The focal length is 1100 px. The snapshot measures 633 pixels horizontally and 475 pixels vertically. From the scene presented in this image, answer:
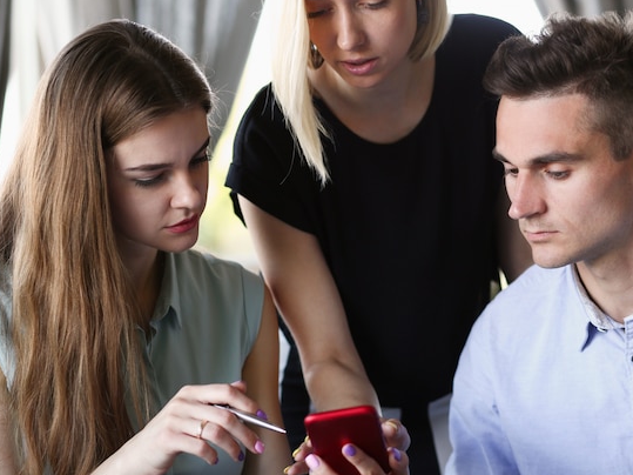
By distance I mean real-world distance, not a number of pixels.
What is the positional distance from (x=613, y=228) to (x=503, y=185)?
473 millimetres

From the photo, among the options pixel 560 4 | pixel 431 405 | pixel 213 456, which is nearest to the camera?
pixel 213 456

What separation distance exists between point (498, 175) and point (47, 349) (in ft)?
3.09

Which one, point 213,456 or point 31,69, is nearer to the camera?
point 213,456

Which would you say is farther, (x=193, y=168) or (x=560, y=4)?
(x=560, y=4)

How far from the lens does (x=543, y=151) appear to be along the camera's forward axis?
1.73 m

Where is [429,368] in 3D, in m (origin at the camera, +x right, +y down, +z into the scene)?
(0.23, 0.26, 2.22)

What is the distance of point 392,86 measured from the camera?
82.7 inches

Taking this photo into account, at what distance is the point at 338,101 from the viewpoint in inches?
83.4

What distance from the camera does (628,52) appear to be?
1.78 m

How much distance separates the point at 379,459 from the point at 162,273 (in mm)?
611

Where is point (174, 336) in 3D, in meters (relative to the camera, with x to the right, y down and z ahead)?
(-0.25, 0.18, 1.96)

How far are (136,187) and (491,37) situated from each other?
0.82 meters

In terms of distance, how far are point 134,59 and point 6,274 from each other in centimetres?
41

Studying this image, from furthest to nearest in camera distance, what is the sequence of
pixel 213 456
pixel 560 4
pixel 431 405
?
1. pixel 560 4
2. pixel 431 405
3. pixel 213 456

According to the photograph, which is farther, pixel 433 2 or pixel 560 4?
pixel 560 4

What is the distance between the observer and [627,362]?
1743mm

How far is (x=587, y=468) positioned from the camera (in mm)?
1792

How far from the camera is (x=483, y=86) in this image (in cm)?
207

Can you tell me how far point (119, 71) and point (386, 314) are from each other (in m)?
0.74

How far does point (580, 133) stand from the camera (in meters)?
1.74

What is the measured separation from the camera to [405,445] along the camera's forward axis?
1762 mm

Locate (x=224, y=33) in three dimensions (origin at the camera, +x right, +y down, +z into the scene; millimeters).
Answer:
(-293, -653, 3533)
